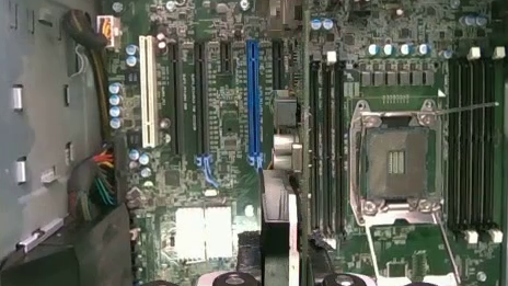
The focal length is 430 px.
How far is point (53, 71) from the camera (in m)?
0.269
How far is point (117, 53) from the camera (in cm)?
34.3
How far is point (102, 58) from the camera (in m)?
0.335
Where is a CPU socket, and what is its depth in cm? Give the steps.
Location: (395, 145)
Opposite edges: (395, 112), (395, 221)
Span in the image = 221 - 112 = 109 px
Physical span ≈ 8.9 cm
Distance from the camera = focal length · physical span / span in the image = 430 · 8.9 / 109 = 35.1 cm
